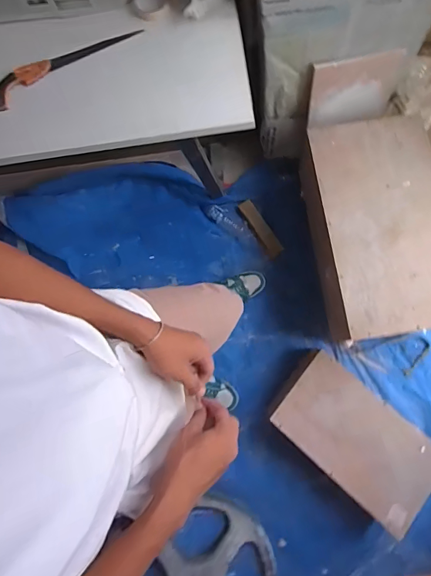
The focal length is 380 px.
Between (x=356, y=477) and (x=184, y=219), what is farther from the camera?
(x=184, y=219)

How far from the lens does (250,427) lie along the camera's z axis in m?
1.436

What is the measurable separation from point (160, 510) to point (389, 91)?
126.3 cm

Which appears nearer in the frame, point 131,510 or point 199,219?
point 131,510

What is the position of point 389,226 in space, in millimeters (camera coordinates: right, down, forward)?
(533, -193, 1071)

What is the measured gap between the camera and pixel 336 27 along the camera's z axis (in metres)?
0.849

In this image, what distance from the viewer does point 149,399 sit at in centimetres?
53.8

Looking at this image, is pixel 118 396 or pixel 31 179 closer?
pixel 118 396

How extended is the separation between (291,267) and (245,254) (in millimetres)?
198

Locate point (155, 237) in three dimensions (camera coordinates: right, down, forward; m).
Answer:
(-0.236, -0.223, 1.574)

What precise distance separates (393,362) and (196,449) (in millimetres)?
1095

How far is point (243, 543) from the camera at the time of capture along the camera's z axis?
4.477 feet

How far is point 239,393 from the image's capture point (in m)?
1.460

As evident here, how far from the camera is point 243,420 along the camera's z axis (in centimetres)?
143.8

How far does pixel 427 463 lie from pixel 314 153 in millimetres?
995

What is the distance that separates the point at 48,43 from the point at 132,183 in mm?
626

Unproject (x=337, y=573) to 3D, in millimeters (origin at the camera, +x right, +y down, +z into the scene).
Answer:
(400, 878, 1314)

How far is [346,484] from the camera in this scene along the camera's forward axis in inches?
47.08

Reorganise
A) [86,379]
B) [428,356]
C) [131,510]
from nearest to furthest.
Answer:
[86,379], [131,510], [428,356]

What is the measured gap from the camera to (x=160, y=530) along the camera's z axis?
0.461m

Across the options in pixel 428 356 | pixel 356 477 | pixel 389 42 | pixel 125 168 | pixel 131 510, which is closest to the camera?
pixel 131 510

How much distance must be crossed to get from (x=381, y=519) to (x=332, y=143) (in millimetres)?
1122

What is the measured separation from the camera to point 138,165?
1542 millimetres
